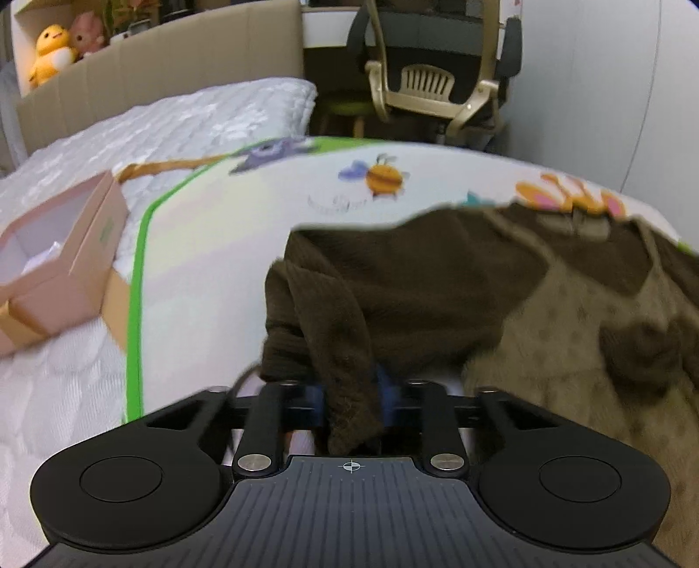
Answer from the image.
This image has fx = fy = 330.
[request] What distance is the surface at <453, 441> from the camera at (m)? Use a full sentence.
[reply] Seen from the camera, the surface at <453, 441> lies at a depth of 0.065 m.
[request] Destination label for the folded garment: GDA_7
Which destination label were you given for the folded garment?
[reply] GDA_7
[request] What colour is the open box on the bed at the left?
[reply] Pink
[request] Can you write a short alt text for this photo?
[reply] A black gripper reaches over a brown and tan garment lying on a white board with cartoon pictures, beside a bed.
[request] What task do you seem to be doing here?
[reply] I seem to be handling or folding a garment laid out on a flat surface.
